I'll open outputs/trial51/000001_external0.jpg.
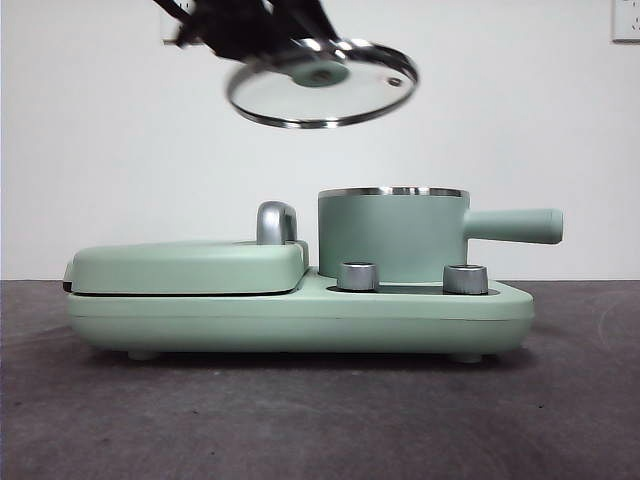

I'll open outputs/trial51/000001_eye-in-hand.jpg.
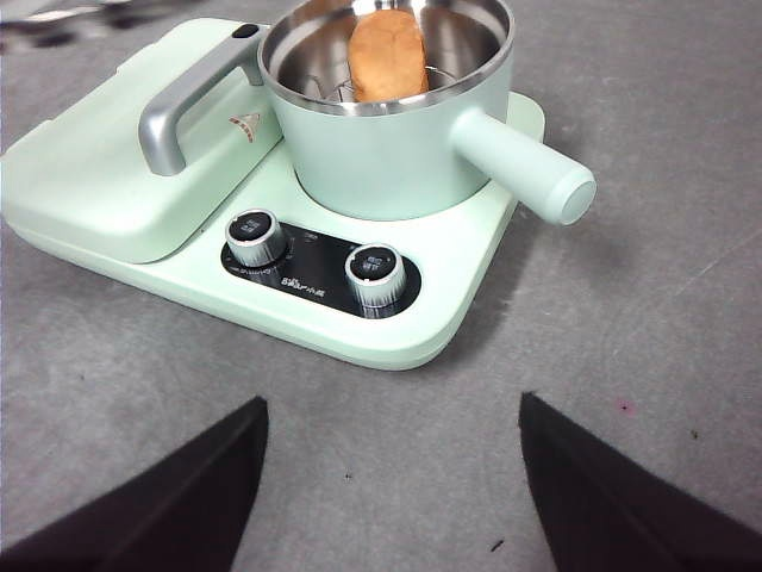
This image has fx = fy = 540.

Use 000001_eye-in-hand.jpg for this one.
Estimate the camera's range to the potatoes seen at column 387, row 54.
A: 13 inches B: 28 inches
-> A
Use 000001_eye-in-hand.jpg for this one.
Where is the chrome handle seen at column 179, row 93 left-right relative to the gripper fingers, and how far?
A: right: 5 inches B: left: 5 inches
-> B
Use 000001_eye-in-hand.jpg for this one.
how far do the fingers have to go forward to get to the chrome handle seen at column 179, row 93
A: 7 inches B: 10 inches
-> B
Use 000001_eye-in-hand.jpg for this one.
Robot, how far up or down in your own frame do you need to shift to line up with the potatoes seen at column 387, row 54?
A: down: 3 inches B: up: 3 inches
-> B
